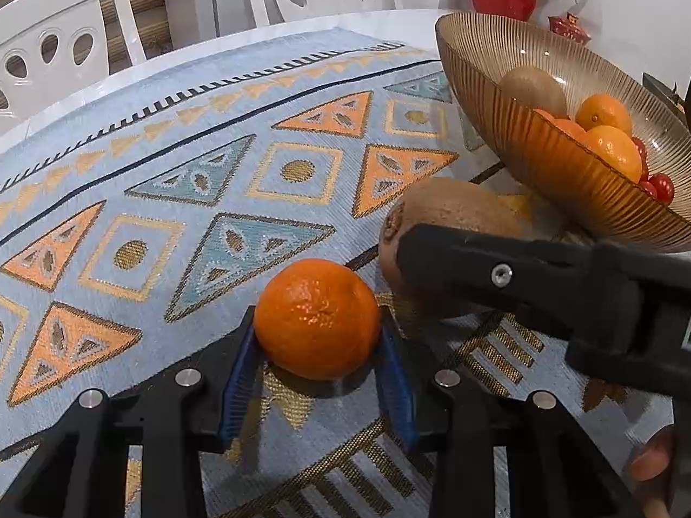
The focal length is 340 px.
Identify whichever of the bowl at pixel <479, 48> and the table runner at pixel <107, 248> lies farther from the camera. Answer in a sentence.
In terms of distance to the camera, between the bowl at pixel <479, 48> and the table runner at pixel <107, 248> the larger belongs to the bowl.
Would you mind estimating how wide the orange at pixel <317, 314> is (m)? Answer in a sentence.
The breadth of the orange at pixel <317, 314> is about 0.04 meters.
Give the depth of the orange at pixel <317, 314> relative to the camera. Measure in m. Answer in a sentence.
In camera coordinates, the orange at pixel <317, 314> has a depth of 0.10 meters.
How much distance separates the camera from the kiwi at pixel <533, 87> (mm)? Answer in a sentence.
The estimated depth of the kiwi at pixel <533, 87> from the camera is 182 millimeters.
